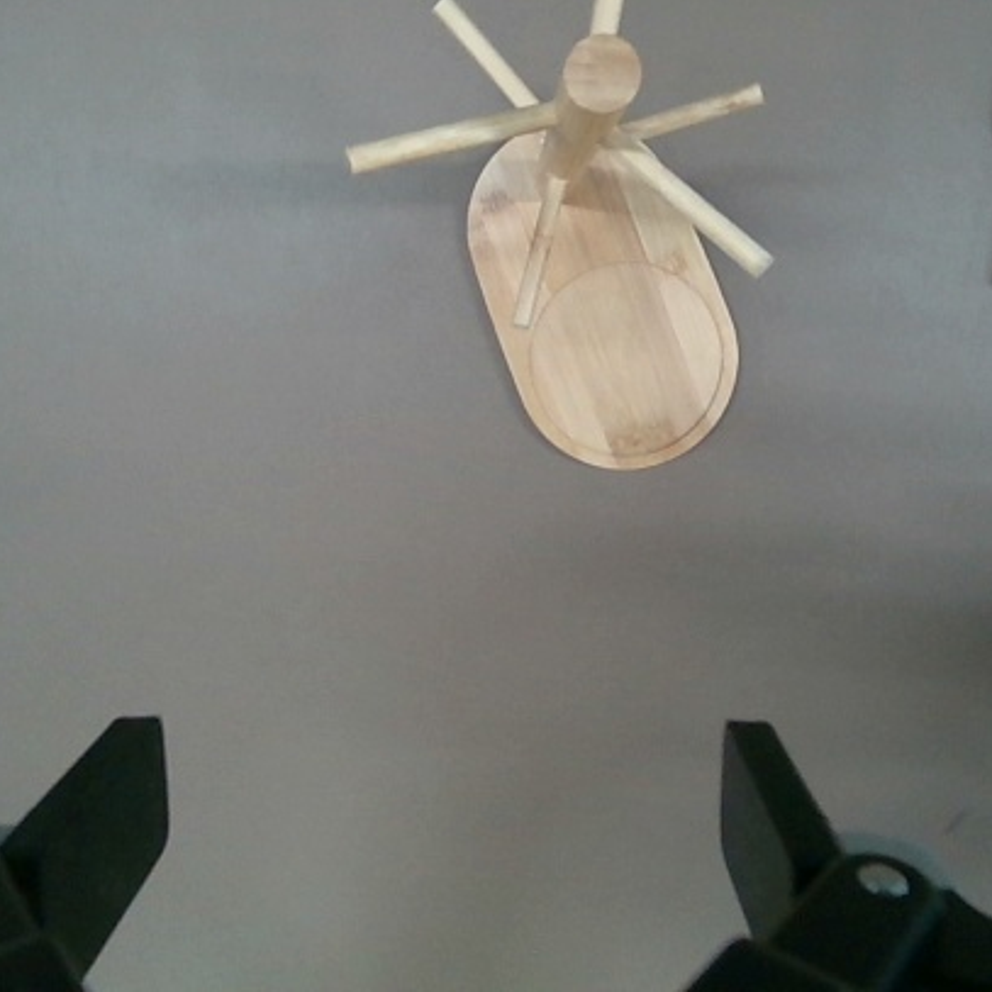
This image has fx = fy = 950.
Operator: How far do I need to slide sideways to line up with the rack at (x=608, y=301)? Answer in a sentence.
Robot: Relative to the jaws, the side-to-side position of the rack at (x=608, y=301) is 74 millimeters to the right.
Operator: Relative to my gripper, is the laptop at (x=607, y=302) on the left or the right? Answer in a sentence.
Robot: This photo doesn't show any laptop.
